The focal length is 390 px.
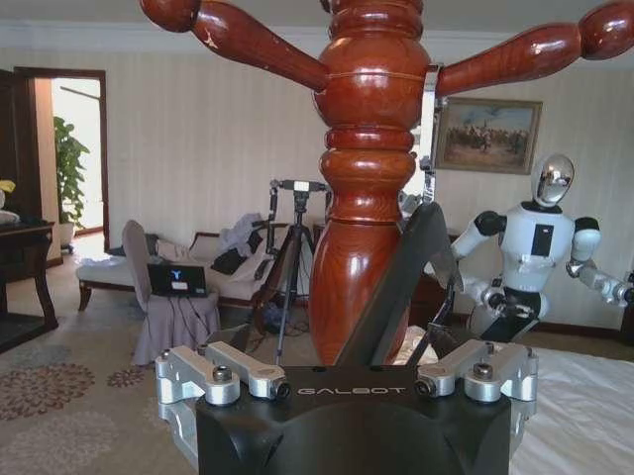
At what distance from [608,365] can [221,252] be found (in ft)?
9.46

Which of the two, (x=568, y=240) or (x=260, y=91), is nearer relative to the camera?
(x=568, y=240)

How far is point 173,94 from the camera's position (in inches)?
140.87

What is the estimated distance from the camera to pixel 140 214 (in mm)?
3809

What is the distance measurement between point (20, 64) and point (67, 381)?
10.640 ft

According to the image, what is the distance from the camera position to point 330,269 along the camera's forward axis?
29.2 centimetres

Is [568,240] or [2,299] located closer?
[568,240]

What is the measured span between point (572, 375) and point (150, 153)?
3.66m

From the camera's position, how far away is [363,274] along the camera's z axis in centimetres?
28.5

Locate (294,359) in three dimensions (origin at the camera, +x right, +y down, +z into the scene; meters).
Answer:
(-0.172, 0.813, 2.722)

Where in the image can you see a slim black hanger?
(401,282)

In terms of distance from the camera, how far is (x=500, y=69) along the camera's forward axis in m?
0.25

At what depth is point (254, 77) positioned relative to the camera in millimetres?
3465

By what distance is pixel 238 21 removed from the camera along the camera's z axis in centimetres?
23.1

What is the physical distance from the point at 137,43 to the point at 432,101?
4093 mm

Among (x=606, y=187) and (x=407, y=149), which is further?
(x=606, y=187)

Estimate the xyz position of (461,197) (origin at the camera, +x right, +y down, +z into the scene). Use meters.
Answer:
(1.241, -0.403, 3.415)

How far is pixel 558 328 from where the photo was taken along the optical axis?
347.8cm
